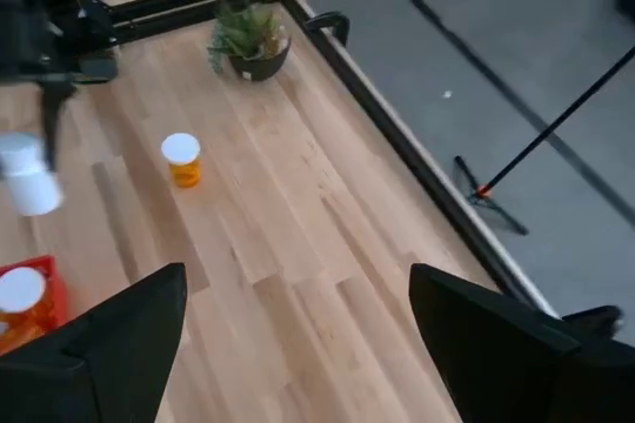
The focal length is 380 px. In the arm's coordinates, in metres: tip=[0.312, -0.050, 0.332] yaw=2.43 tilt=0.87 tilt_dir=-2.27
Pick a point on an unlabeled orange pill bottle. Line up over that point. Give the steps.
Unlabeled orange pill bottle: pixel (181, 147)
Going straight down, the gripper lands at: (281, 385)
Gap right in the picture ≈ -0.121 m
Gap up in the picture ≈ 0.259 m
Picture right, in the arm's axes = (cos(yaw), sin(yaw)) = (cos(2.43), sin(2.43)) = (-0.757, 0.653)
Picture up, in the arm's axes = (-sin(yaw), cos(yaw)) = (-0.653, -0.757)
Move = gap right × picture right + gap up × picture up = -0.121 × (-0.757, 0.653) + 0.259 × (-0.653, -0.757) = (-0.078, -0.275) m
New position = tip + move = (0.312, -0.050) + (-0.078, -0.275) = (0.234, -0.325) m
Length of the move = √((-0.078)² + (-0.275)²) = 0.286 m
Already lined up (within 0.02 m)? 0.286 ≥ 0.02, so no
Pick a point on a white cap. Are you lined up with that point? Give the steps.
White cap: pixel (19, 287)
Going straight down, the gripper lands at: (281, 385)
Gap right in the picture ≈ -0.237 m
Gap up in the picture ≈ 0.069 m
Picture right, in the arm's axes = (cos(yaw), sin(yaw)) = (cos(2.43), sin(2.43)) = (-0.757, 0.653)
Picture up, in the arm's axes = (-sin(yaw), cos(yaw)) = (-0.653, -0.757)
Move = gap right × picture right + gap up × picture up = -0.237 × (-0.757, 0.653) + 0.069 × (-0.653, -0.757) = (0.134, -0.207) m
New position = tip + move = (0.312, -0.050) + (0.134, -0.207) = (0.446, -0.257) m
Length of the move = √(0.134² + (-0.207)²) = 0.247 m
Lined up (within 0.02 m)? 0.247 ≥ 0.02, so no
